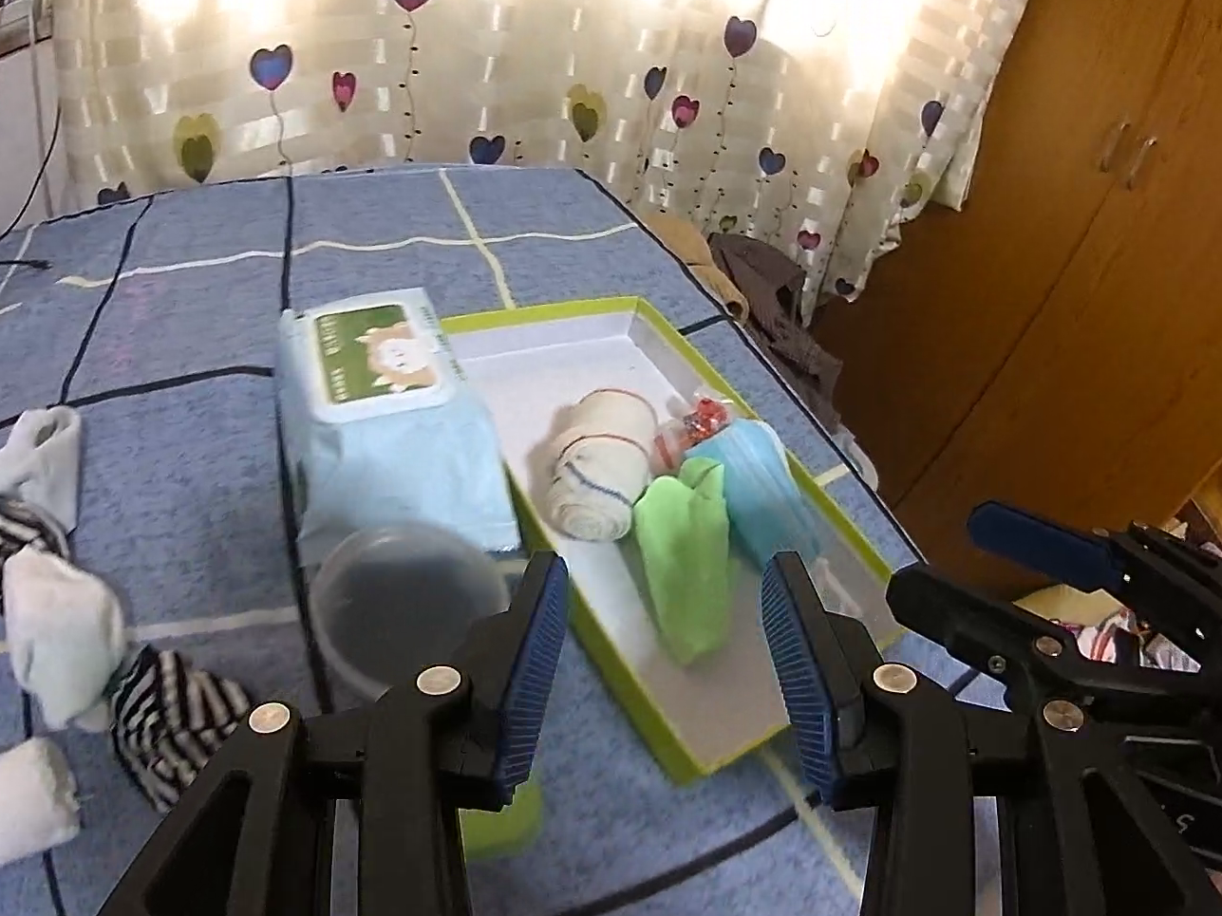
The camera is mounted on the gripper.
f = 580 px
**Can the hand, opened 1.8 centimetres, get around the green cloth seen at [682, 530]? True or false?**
False

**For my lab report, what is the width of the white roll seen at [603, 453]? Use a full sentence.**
Measured across, the white roll seen at [603, 453] comes to 4.7 centimetres.

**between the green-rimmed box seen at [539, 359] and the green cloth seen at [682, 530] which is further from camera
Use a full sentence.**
Checking the green-rimmed box seen at [539, 359] against the green cloth seen at [682, 530], the farther from the camera turns out to be the green-rimmed box.

